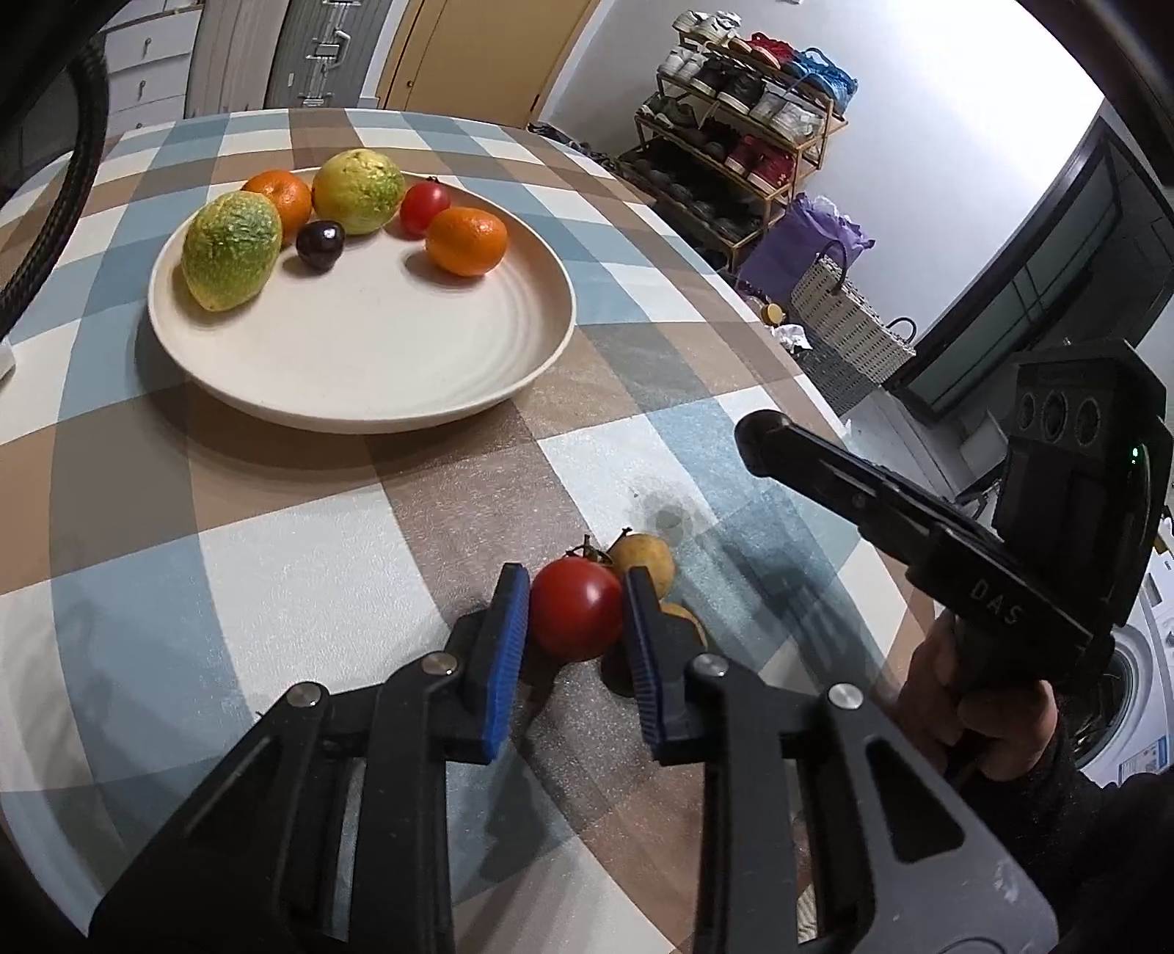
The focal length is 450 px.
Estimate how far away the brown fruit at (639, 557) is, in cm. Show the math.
Real span ≈ 2.9 cm
Endpoints: (614, 543), (674, 577)
Span in pixels = √((674 - 614)² + (577 - 543)²) = 69 px
Depth = focal length × real span / span in pixels = 450 × 2.9 / 69 = 18.9 cm
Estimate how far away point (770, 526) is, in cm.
26.7
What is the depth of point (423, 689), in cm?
7.2
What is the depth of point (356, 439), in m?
0.179
